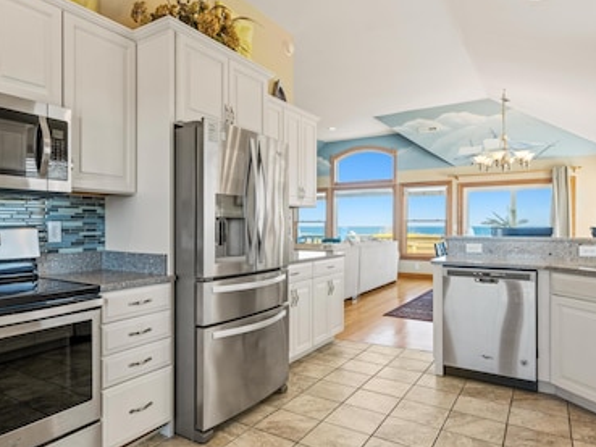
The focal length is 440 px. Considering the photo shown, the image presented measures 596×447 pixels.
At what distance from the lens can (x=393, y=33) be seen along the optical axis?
4.90 metres

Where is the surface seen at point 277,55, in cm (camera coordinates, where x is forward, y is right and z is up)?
(440, -24, 167)

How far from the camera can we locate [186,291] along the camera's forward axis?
2369mm

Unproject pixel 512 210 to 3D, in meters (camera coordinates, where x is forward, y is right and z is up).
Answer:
(9.80, 4.41, 0.26)

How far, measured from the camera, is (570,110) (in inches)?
259

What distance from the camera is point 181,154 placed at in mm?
2381

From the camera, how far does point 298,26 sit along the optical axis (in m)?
4.52

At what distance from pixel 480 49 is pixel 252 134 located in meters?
3.59

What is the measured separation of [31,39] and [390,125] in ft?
26.0

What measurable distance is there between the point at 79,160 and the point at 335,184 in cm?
913

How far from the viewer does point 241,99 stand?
3.00 meters

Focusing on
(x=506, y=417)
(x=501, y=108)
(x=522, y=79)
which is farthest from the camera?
(x=501, y=108)

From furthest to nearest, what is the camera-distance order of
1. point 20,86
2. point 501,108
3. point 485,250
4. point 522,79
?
point 501,108
point 522,79
point 485,250
point 20,86

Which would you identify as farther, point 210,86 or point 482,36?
point 482,36

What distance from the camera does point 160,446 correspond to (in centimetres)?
228

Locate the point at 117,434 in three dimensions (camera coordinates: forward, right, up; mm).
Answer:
(2055, -887, -1030)

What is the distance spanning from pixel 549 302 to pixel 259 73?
2.52 metres

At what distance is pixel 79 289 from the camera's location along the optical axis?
5.98ft

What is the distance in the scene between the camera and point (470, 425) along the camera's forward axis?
2681 millimetres

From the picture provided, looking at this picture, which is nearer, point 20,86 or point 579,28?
point 20,86

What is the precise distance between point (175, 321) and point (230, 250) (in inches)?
19.9

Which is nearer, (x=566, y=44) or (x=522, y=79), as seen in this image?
(x=566, y=44)

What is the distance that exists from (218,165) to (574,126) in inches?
281
